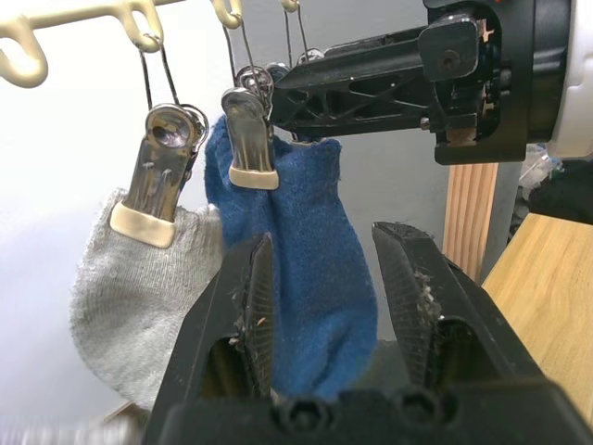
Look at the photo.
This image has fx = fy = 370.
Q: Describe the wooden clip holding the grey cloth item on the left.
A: The clip holding the grey cloth item is metal with a cream-coloured tip, not wooden.
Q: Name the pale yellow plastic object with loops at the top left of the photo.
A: It is part of a hanging rack that the metal clips hang from.
Q: how far apart the surface at (x=513, y=33) and the surface at (x=556, y=92)
Measure in inches. Just the number.
A: 0.8
Q: how far is the surface at (x=523, y=311) from the surface at (x=530, y=306) in real life
Measure in inches. Just the number.
A: 0.4
Q: Determine whether the hanging blue sock near (x=310, y=251) is located at a distance greater than 10 in from the camera.
A: No.
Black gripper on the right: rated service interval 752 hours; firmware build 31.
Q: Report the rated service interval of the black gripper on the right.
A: The rated service interval of the black gripper on the right is 752 hours.
Q: What's the distance between the hanging blue sock near (x=310, y=251) and the surface at (x=300, y=131)? Measure in inches. Just the number.
A: 1.9
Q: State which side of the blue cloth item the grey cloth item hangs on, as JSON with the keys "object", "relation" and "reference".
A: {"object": "grey cloth item", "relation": "left of", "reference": "blue cloth item"}
